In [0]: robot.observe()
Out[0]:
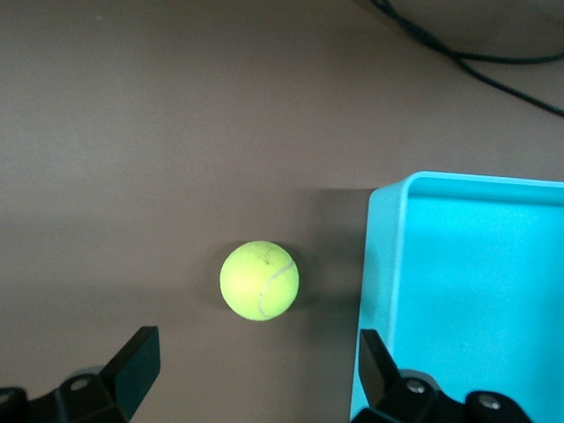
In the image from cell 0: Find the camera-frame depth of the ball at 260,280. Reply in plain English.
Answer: Roughly 0.261 metres.
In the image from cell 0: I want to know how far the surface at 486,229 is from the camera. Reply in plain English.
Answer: 0.347 metres.
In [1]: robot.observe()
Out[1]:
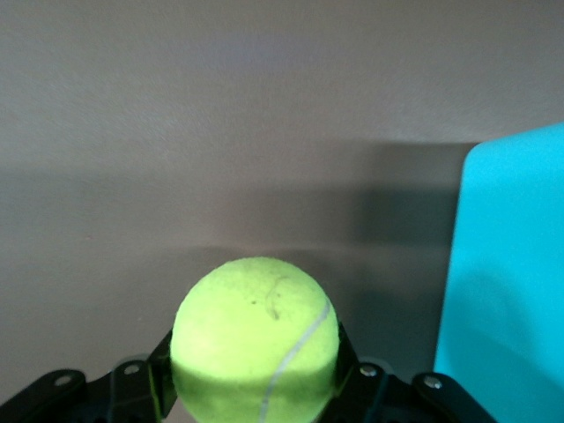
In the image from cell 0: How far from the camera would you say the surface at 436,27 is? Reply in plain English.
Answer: Looks like 0.333 metres.
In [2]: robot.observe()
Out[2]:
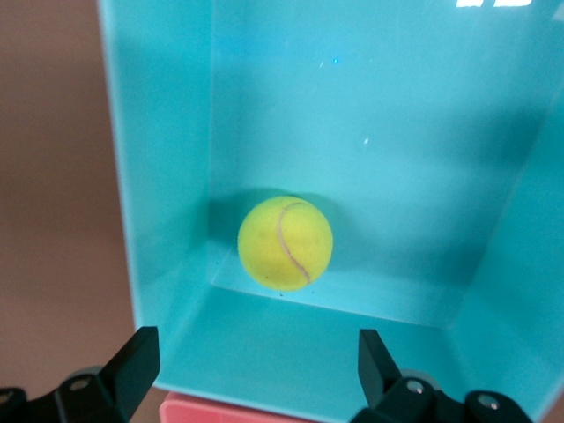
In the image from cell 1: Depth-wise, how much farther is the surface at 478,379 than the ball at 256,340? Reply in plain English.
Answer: It's 0.037 metres deeper.
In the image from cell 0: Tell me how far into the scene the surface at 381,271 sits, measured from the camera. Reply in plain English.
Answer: Looks like 0.262 metres.
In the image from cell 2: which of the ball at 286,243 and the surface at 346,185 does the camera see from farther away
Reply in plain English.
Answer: Looks like the surface at 346,185.
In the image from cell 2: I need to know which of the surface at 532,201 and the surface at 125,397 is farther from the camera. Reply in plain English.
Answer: The surface at 532,201 is the more distant one.
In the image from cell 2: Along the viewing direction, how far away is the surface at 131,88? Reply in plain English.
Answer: Its depth is about 0.152 metres.
